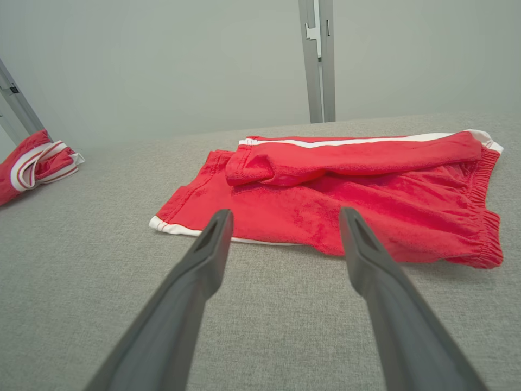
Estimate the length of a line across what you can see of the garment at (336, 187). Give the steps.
True size ~ 32.0 cm
Endpoints: (198, 176), (484, 199)
Apparent size = sqrt((484 - 198)**2 + (199 - 176)**2) = 287 px
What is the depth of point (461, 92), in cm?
67.6
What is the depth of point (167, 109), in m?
0.841
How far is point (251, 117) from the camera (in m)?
0.814
